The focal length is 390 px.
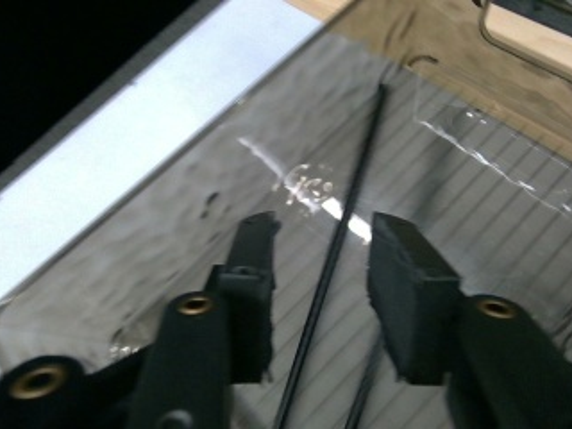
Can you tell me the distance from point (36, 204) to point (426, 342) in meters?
0.274

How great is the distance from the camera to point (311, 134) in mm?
221

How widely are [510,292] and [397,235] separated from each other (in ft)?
0.414

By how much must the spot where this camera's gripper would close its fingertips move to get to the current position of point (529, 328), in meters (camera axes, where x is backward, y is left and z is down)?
(0.050, -0.031, 0.012)

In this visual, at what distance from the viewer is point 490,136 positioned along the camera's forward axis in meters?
0.213

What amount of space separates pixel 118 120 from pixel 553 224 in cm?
27.5

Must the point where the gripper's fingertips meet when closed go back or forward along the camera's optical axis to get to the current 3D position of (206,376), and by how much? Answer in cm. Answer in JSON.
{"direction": "back", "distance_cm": 5.9}

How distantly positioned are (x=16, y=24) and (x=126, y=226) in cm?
26.3

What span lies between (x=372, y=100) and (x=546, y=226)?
0.380 feet

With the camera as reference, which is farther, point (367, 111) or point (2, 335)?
point (367, 111)

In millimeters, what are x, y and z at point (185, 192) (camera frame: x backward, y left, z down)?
(-177, 46, -10)

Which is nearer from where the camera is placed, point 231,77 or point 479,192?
point 479,192

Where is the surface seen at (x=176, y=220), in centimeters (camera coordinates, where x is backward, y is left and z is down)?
(-18.5, 5.2, 0.3)

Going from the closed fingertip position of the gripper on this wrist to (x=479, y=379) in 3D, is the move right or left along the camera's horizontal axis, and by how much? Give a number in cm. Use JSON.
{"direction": "right", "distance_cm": 1.9}

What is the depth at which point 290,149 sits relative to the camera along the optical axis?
21.6 centimetres

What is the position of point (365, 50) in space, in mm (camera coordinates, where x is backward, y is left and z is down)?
(-209, -43, -88)

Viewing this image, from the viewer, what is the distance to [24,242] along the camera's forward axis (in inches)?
9.89

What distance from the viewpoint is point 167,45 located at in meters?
0.300

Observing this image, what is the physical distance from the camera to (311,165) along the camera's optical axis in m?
0.228

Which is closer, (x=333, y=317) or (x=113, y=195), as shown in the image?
(x=333, y=317)

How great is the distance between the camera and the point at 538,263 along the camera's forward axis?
0.598 ft

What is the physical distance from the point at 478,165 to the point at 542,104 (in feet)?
0.151

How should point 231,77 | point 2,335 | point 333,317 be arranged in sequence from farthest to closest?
point 231,77 → point 333,317 → point 2,335

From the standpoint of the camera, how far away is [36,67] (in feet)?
1.037

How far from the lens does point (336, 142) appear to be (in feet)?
0.757

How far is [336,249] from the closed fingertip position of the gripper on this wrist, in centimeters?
9.6

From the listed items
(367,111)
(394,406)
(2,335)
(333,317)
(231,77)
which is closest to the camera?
(2,335)
